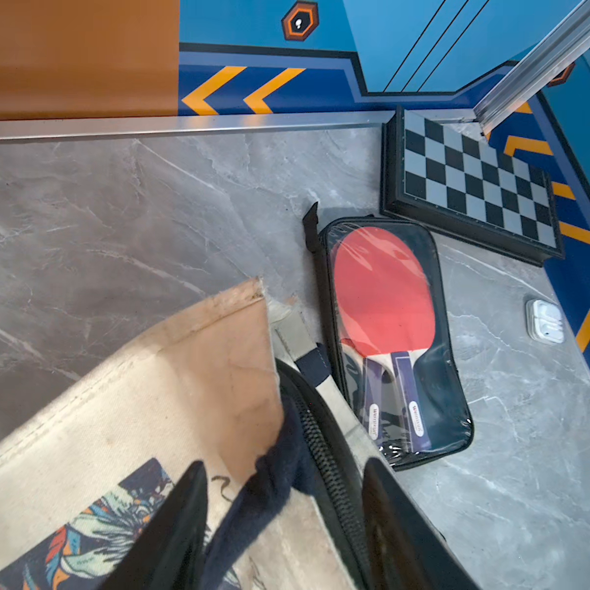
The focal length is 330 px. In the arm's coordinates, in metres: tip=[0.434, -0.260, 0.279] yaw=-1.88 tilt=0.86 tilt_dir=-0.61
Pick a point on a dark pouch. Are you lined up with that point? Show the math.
Dark pouch: at (401, 388)
Where the gripper would land if it went straight down: (202, 432)
Gap right in the image ≈ 0.228 m
Gap up in the image ≈ 0.043 m
Image right, in the arm's axes = (cos(yaw), sin(yaw)) = (cos(-1.88), sin(-1.88)) = (-0.304, -0.953)
Image up, in the arm's axes = (-sin(yaw), cos(yaw)) = (0.953, -0.304)
Move = gap right × image right + gap up × image up = 0.228 × (-0.304, -0.953) + 0.043 × (0.953, -0.304) = (-0.028, -0.230) m
Goal = tip + move = (0.434, -0.260) + (-0.028, -0.230) = (0.406, -0.490) m
Length of the move = √((-0.028)² + (-0.230)²) = 0.232 m
Lined up (within 0.02 m)? 0.232 ≥ 0.02, so no
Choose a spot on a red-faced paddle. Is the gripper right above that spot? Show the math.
Red-faced paddle: at (382, 287)
Where the gripper would land if it went straight down: (202, 432)
Gap right in the image ≈ 0.202 m
Gap up in the image ≈ 0.155 m
Image right, in the arm's axes = (cos(yaw), sin(yaw)) = (cos(-1.88), sin(-1.88)) = (-0.304, -0.953)
Image up, in the arm's axes = (-sin(yaw), cos(yaw)) = (0.953, -0.304)
Move = gap right × image right + gap up × image up = 0.202 × (-0.304, -0.953) + 0.155 × (0.953, -0.304) = (0.086, -0.240) m
Goal = tip + move = (0.434, -0.260) + (0.086, -0.240) = (0.520, -0.500) m
Length of the move = √(0.086² + (-0.240)²) = 0.255 m
Lined up (within 0.02 m)? 0.255 ≥ 0.02, so no
